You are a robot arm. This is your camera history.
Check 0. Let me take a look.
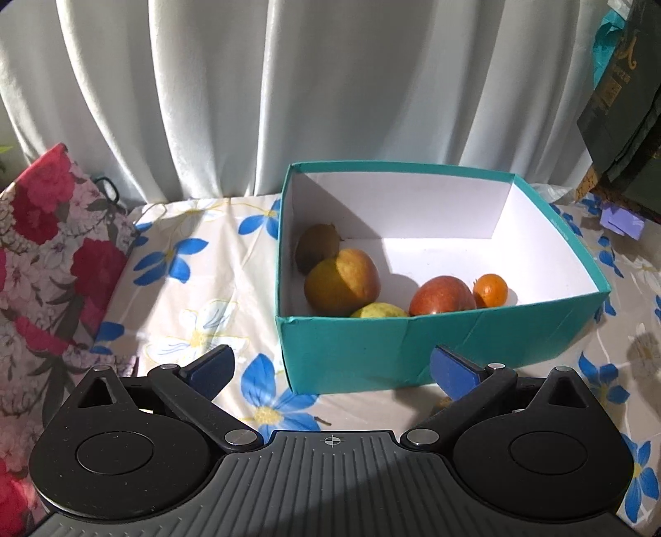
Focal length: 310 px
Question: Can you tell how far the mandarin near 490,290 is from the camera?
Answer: 28.5 cm.

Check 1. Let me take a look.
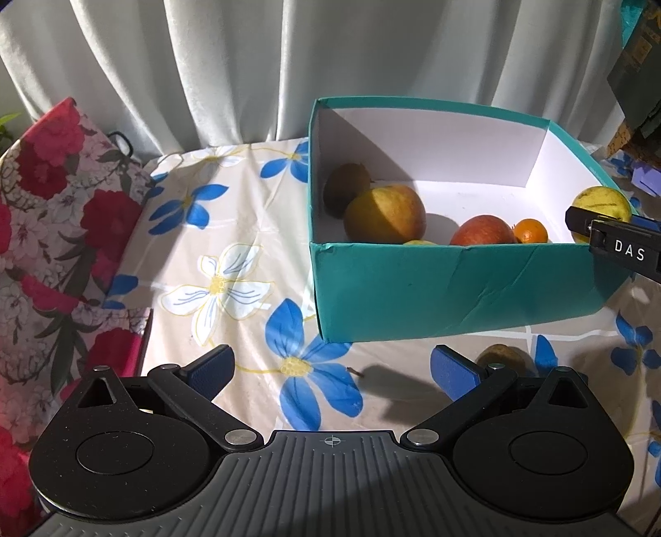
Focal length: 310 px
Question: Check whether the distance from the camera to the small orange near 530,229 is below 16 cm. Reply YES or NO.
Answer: NO.

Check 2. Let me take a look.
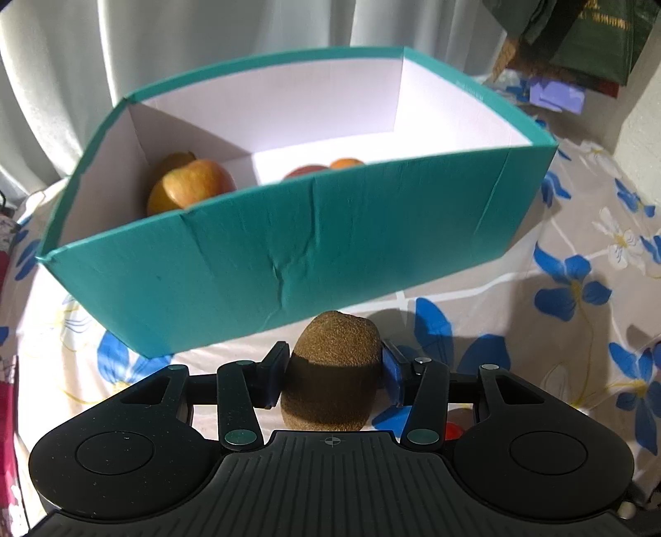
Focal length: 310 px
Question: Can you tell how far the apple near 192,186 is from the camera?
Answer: 18.0 cm.

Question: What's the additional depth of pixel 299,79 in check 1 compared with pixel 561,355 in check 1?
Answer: 13.8 cm.

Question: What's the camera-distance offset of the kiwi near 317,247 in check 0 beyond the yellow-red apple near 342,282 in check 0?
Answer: 7.0 cm.

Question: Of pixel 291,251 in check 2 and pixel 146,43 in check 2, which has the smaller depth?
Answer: Pixel 291,251 in check 2.

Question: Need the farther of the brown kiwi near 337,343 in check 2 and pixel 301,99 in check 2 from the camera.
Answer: Pixel 301,99 in check 2.

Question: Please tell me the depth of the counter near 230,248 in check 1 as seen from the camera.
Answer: 29.4 cm.

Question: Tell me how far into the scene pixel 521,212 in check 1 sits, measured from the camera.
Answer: 31.9 cm.

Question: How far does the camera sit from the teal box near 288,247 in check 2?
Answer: 13.3 cm.

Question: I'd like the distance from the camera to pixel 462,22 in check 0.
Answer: 29.9 cm.

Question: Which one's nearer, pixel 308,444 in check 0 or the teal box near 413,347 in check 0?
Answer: Pixel 308,444 in check 0.

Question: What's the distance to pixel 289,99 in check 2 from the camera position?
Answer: 26.8 cm.

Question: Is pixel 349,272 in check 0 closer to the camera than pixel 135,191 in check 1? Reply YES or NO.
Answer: YES.

